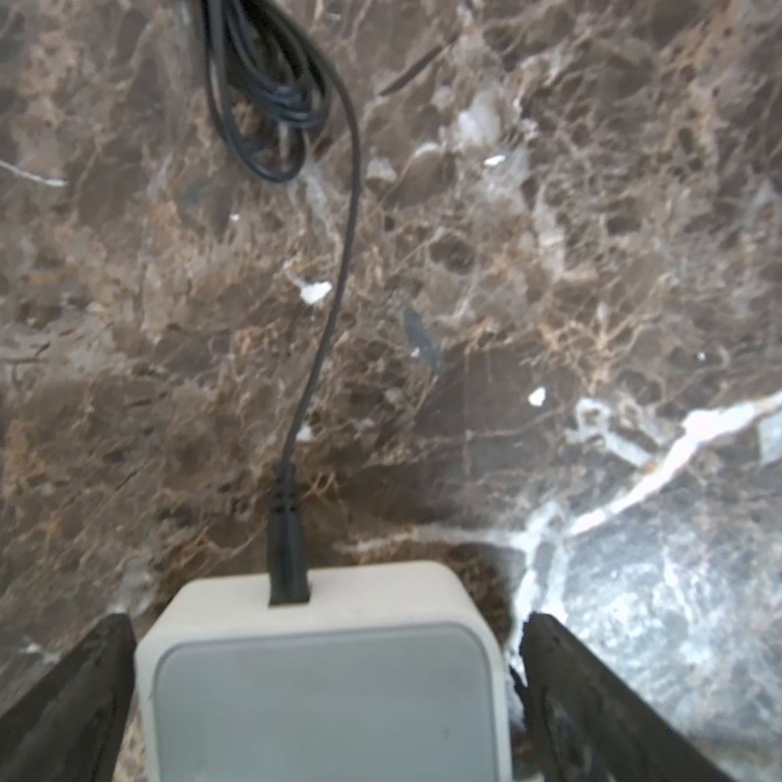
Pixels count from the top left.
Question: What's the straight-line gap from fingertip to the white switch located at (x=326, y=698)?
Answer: It measures 1.4cm.

